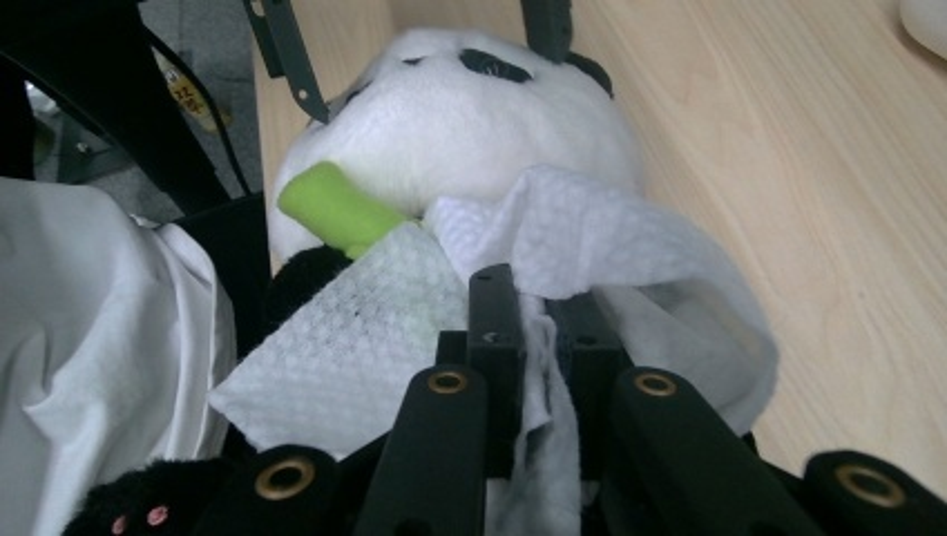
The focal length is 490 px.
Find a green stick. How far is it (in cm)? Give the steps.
Position in the image: (336, 206)
Opposite edges: (321, 237), (356, 188)
Size in the image = √((356 - 321)² + (237 - 188)²) = 60 px
Real size ≈ 1.5 cm
Depth = focal length · real size / size in the image = 490 · 1.5 / 60 = 12.2 cm
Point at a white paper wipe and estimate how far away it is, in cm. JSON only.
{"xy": [604, 240], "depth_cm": 9.3}
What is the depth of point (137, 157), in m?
0.473
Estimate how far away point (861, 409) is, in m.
0.192
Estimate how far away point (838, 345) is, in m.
0.202
